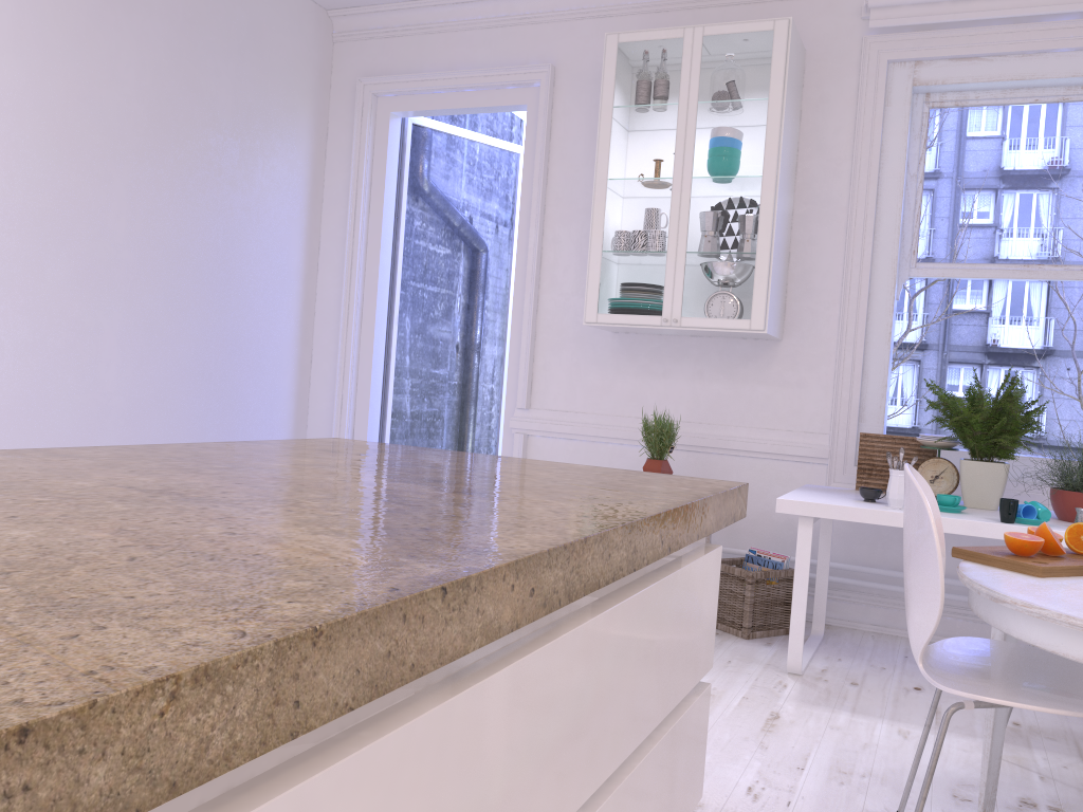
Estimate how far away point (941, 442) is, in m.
3.602
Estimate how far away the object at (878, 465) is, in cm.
377.6
